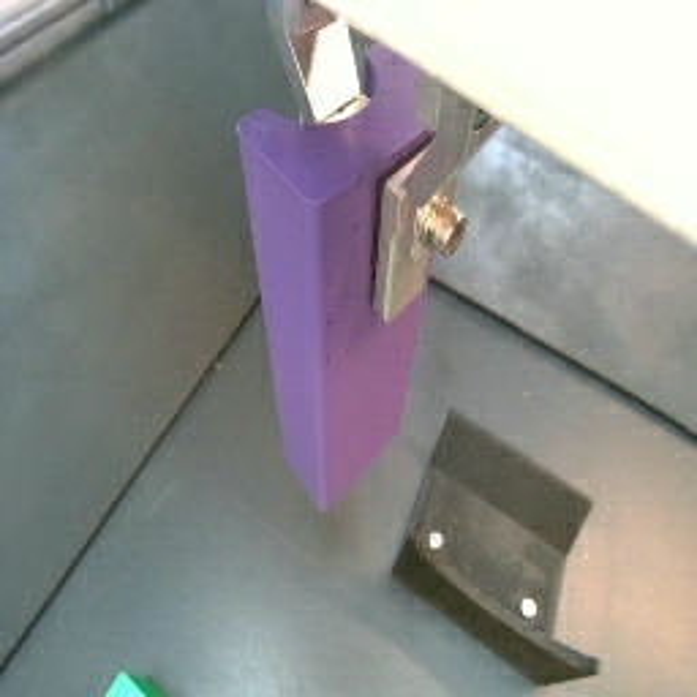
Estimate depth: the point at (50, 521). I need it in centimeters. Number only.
30.5
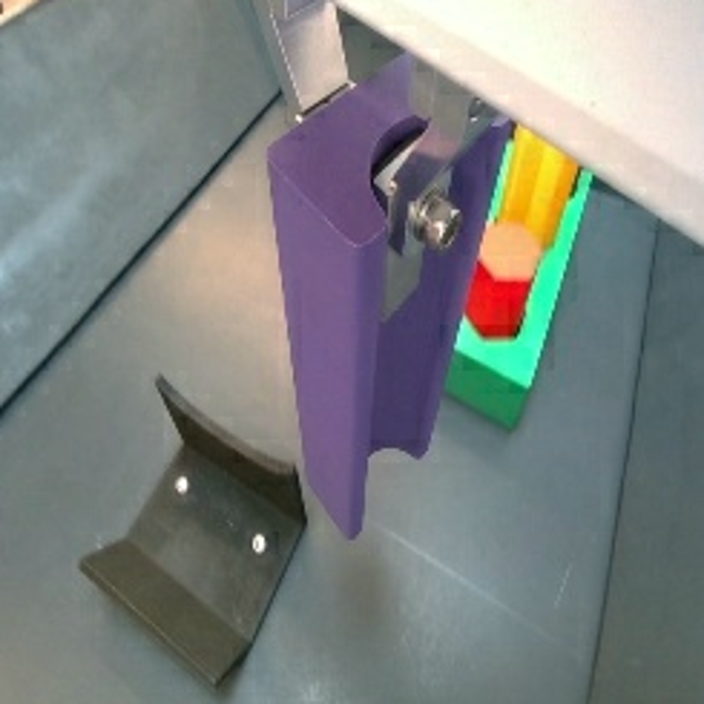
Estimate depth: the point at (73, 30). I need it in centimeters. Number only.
47.6
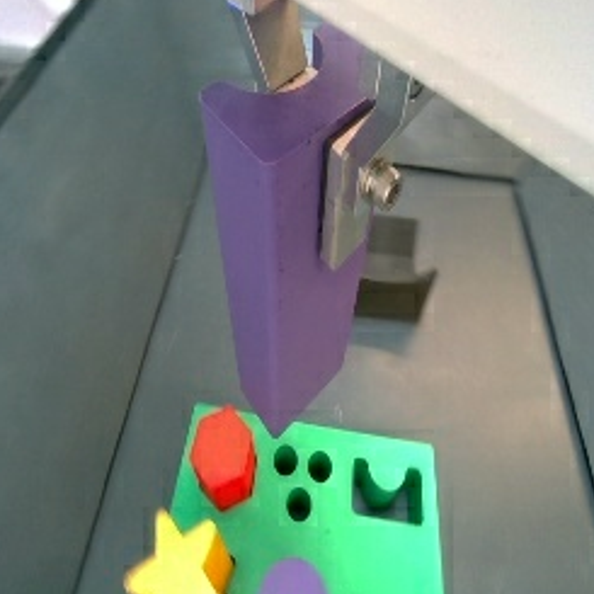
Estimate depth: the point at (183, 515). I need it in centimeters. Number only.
32.2
